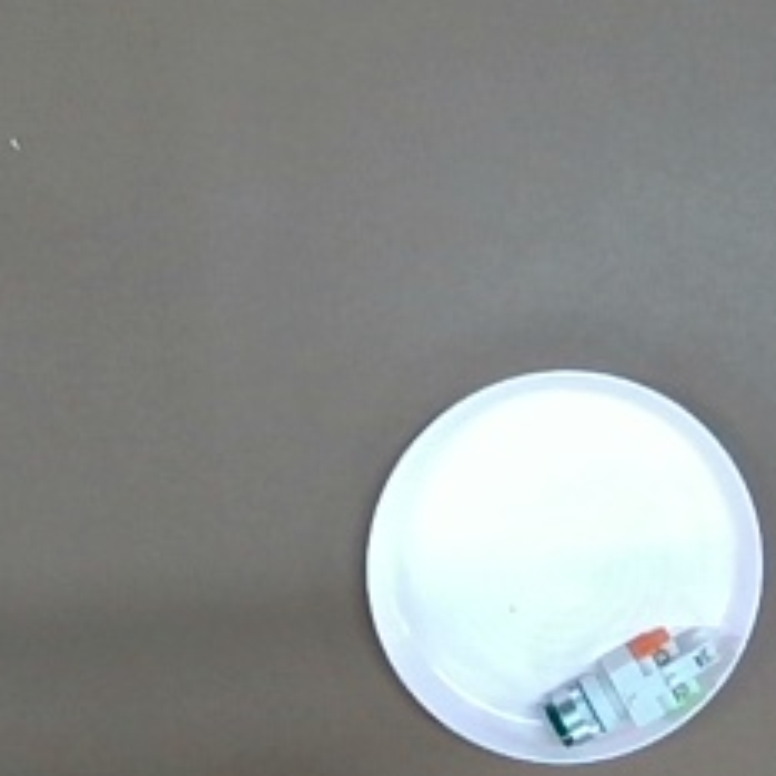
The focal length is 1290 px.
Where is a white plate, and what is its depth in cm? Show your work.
Location: (567, 511)
Edge pixels: (368, 566), (761, 566)
Span in pixels = 761 - 368 = 393 px
True span ≈ 18.6 cm
Distance = focal length * true span / span in pixels = 1290 * 18.6 / 393 = 61.1 cm
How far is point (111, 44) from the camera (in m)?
0.592
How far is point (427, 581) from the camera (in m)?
0.619
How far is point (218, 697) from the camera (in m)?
0.630
